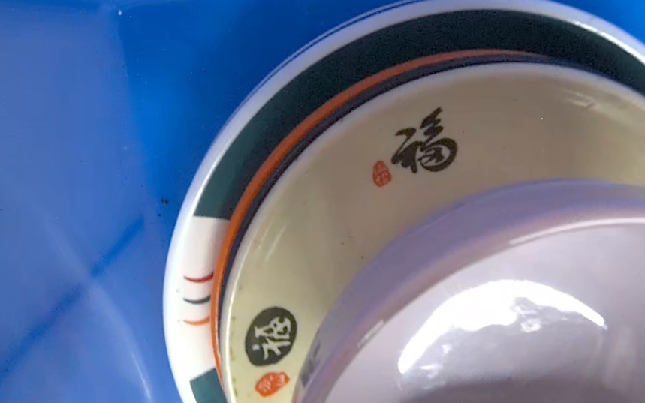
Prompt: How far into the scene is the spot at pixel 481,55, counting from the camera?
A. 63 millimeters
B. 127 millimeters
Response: B.

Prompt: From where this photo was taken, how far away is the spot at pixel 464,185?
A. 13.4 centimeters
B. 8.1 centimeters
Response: A.

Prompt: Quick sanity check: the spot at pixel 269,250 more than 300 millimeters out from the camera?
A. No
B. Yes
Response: A.

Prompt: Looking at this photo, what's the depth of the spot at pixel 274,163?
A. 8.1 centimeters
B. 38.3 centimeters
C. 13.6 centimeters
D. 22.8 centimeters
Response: C.

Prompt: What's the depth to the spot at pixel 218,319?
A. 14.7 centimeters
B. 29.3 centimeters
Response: A.

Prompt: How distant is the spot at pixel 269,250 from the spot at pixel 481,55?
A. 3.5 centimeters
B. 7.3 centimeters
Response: B.

